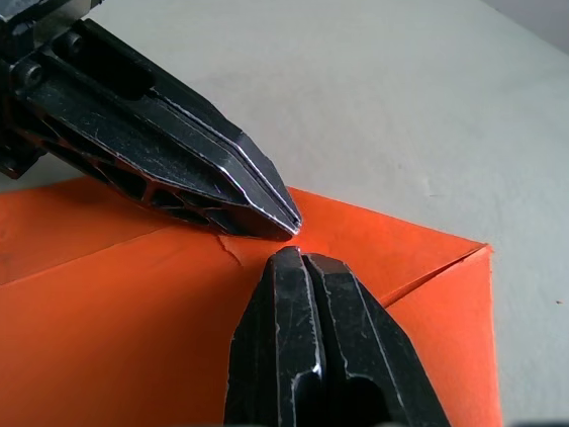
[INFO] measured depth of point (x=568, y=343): 106 millimeters
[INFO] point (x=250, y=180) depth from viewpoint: 99 millimeters
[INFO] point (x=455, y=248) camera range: 116 millimeters
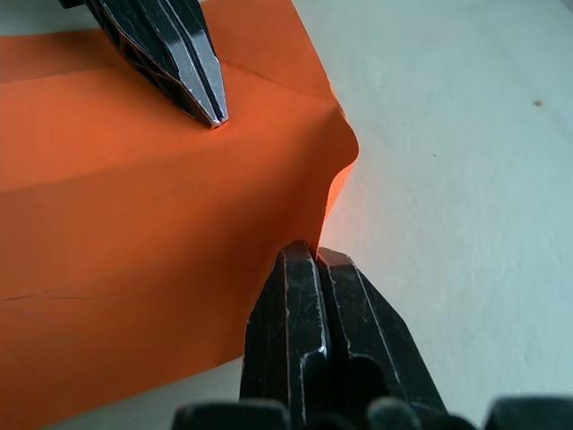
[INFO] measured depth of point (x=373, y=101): 149 millimeters
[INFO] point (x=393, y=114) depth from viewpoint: 148 millimeters
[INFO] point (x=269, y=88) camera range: 137 millimeters
